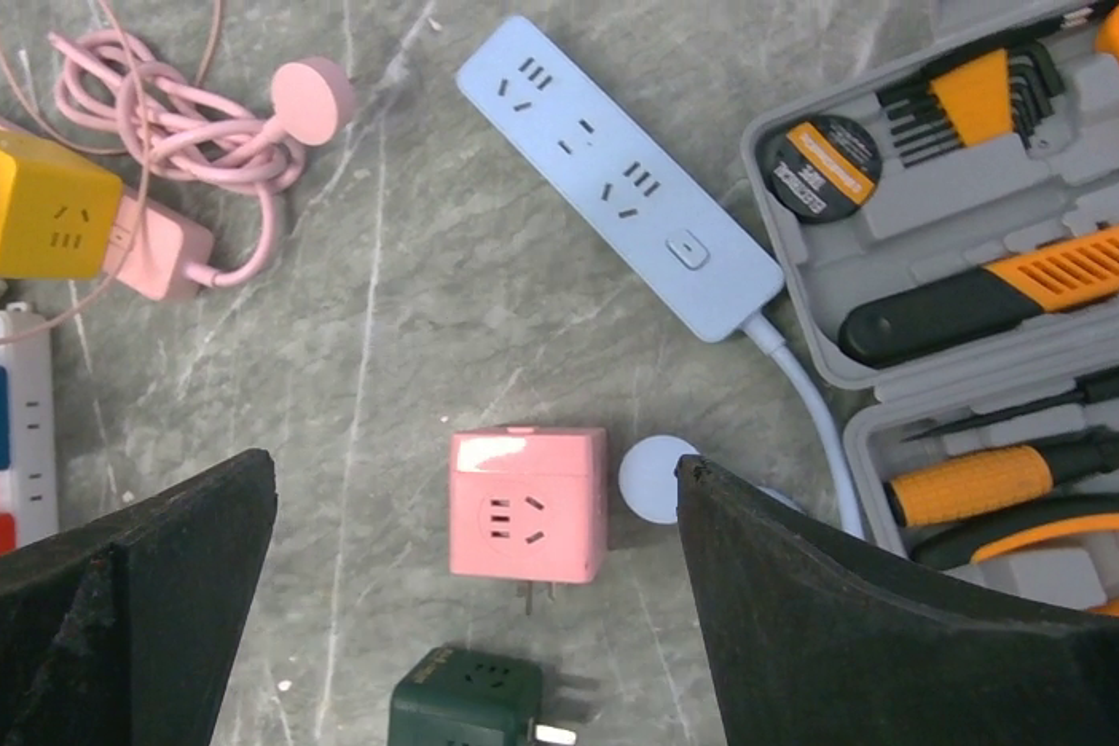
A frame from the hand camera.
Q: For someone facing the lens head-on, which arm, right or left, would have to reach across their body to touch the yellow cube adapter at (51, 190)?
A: Left.
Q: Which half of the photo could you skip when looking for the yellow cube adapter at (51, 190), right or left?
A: Right.
